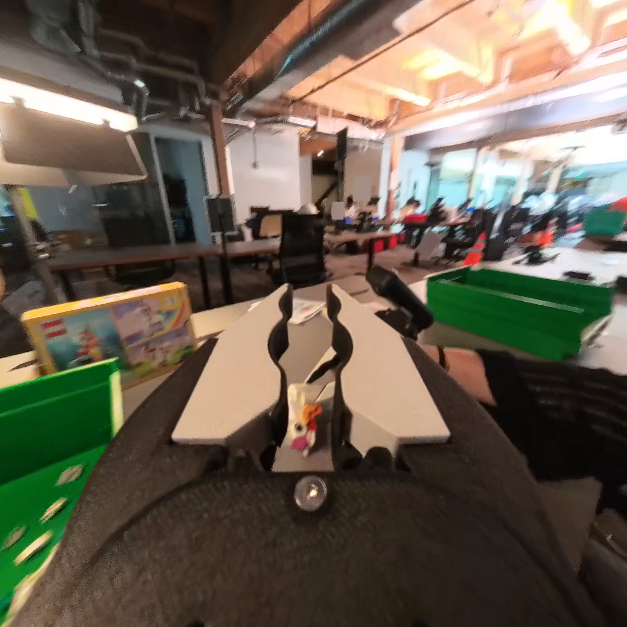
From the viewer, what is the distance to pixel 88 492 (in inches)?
2.11

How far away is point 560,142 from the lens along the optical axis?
4804 millimetres

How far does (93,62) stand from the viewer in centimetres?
325.2

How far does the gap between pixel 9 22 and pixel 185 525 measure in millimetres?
5427

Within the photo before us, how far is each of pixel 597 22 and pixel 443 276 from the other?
613.0 centimetres

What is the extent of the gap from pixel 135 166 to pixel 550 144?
7121mm

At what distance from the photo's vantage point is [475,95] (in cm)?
499.7

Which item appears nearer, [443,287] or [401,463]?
[401,463]

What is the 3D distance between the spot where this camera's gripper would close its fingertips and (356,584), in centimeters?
12.6

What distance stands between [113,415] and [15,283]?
366.3cm

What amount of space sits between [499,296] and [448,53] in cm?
530.9

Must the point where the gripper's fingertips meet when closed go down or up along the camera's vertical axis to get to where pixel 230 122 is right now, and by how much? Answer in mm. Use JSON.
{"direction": "up", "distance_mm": 3421}

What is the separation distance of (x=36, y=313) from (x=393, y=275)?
447 millimetres

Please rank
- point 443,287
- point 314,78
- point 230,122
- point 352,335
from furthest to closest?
point 230,122 > point 314,78 > point 443,287 > point 352,335

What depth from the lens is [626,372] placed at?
1.420ft

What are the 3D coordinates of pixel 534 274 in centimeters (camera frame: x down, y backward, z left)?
(-22.7, -151.8, -127.3)

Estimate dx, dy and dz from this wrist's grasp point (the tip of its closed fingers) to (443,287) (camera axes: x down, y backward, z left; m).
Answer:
(-0.043, -0.436, -0.291)

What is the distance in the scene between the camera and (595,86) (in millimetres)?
3934

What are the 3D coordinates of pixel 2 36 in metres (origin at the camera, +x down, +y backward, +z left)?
(-3.084, -2.931, 3.466)

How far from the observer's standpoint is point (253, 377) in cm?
7.9

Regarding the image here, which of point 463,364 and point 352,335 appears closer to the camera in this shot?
point 352,335

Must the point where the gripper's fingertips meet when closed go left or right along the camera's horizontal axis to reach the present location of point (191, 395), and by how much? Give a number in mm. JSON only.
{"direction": "left", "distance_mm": 34}

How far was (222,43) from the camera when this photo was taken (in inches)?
137.37

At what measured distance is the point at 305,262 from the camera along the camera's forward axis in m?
2.51

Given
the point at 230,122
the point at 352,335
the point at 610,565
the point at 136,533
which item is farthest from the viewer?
the point at 230,122

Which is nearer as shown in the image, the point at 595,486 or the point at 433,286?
the point at 595,486

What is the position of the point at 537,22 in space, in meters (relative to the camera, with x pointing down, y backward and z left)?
(-4.139, -3.744, -3.182)
